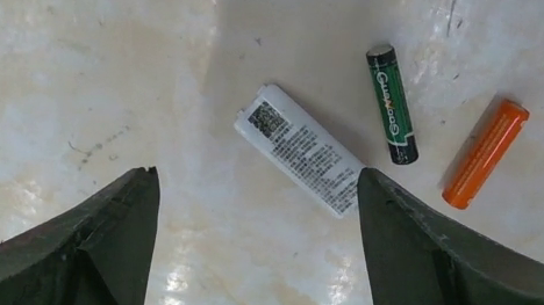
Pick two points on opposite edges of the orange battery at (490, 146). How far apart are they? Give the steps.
Real span ≈ 4.2 cm
Opposite edges: (452, 204), (517, 106)
Apparent span = √((517 - 452)² + (204 - 106)²) = 118 px
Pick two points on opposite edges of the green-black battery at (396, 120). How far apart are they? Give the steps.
Real span ≈ 4.4 cm
Opposite edges: (378, 46), (407, 163)
Apparent span = √((407 - 378)² + (163 - 46)²) = 121 px
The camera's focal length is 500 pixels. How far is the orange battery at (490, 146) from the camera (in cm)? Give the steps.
Distance = focal length · real span / apparent span = 500 · 4.2 / 118 = 17.8 cm
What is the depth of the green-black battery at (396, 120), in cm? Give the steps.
Distance = focal length · real span / apparent span = 500 · 4.4 / 121 = 18.2 cm
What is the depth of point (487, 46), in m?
0.171
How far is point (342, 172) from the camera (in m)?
0.192
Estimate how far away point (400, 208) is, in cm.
10.6
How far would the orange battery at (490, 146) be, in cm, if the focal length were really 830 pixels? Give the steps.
Distance = focal length · real span / apparent span = 830 · 4.2 / 118 = 29.5 cm
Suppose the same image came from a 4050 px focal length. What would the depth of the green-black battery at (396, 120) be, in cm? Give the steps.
Distance = focal length · real span / apparent span = 4050 · 4.4 / 121 = 147.3 cm
